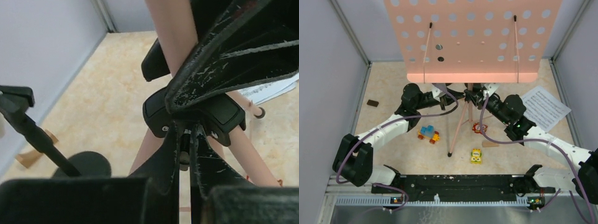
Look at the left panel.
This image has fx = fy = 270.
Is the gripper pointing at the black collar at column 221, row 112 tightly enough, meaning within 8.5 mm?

No

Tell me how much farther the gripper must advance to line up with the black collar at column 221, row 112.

0.8 cm

